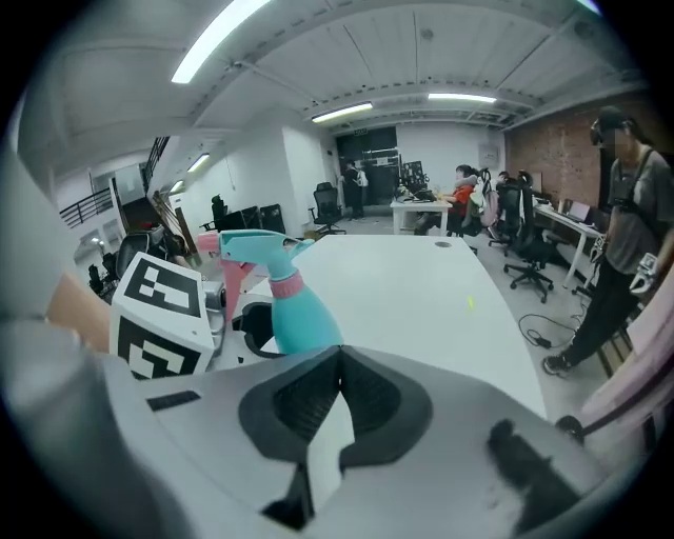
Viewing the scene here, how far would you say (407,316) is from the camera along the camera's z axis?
27.1cm

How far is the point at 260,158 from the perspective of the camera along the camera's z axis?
9.116ft

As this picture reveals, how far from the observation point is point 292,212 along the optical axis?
3.23 metres

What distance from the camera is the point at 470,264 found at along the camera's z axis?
0.38 m

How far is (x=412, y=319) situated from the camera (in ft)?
0.86

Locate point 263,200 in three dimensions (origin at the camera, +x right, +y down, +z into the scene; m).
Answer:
(-1.762, -1.609, 3.271)

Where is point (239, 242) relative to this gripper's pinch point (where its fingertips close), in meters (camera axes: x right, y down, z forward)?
(-0.076, -0.076, 0.010)

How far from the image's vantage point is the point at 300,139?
2.88 m

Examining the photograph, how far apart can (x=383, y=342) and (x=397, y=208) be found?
165.5 centimetres

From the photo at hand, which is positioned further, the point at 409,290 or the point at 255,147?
the point at 255,147

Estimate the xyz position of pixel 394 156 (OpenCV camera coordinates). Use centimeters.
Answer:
(157.5, -334.5, 393.5)

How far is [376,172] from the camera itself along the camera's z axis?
4.33m

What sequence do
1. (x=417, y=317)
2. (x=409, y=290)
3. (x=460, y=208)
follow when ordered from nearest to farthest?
(x=417, y=317)
(x=409, y=290)
(x=460, y=208)

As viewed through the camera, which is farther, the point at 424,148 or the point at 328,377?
the point at 424,148

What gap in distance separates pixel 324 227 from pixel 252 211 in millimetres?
1808

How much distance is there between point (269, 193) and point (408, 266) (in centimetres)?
366.8

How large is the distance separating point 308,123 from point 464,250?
4.45 metres

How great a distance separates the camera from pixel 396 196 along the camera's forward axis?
5.865 ft

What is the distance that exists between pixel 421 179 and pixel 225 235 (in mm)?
1784

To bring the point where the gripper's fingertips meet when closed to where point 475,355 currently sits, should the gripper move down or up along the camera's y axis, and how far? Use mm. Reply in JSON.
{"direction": "down", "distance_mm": 71}

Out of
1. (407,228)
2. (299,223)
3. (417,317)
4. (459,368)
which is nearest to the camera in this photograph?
(459,368)

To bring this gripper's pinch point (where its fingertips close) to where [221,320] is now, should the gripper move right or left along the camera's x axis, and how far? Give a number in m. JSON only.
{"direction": "left", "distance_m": 0.096}

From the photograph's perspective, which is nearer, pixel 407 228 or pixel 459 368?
pixel 459 368

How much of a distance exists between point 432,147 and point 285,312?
525.8 cm

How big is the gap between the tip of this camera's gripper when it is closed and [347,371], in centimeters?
2.1

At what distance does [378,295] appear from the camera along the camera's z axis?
1.102 ft

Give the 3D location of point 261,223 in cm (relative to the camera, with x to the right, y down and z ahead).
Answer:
(-191.5, -113.8, 354.7)
